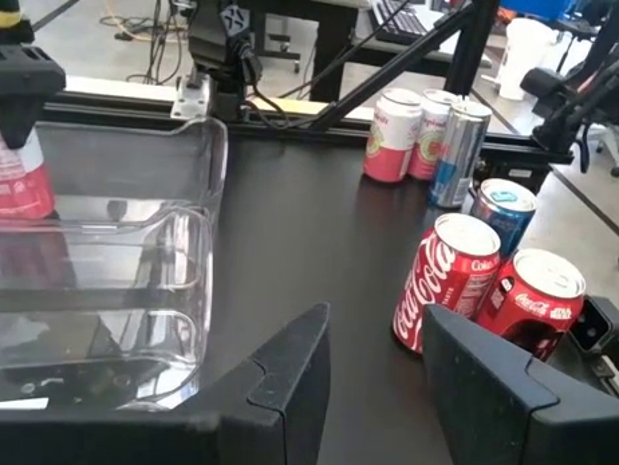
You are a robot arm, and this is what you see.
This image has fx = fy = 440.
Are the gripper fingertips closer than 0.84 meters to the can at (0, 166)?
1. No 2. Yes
2.
